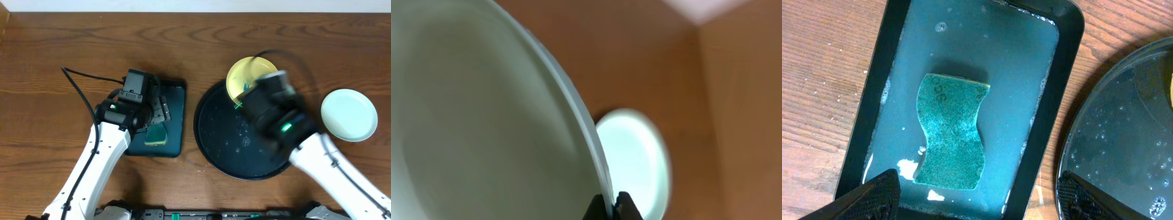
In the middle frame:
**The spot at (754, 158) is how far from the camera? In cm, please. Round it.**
60 centimetres

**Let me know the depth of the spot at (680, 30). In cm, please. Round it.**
70 centimetres

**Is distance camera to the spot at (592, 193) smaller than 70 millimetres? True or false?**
false

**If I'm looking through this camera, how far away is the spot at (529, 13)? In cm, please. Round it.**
40 centimetres

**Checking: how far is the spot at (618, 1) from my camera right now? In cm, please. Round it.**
55 centimetres

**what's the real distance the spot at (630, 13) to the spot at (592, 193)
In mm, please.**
525 millimetres

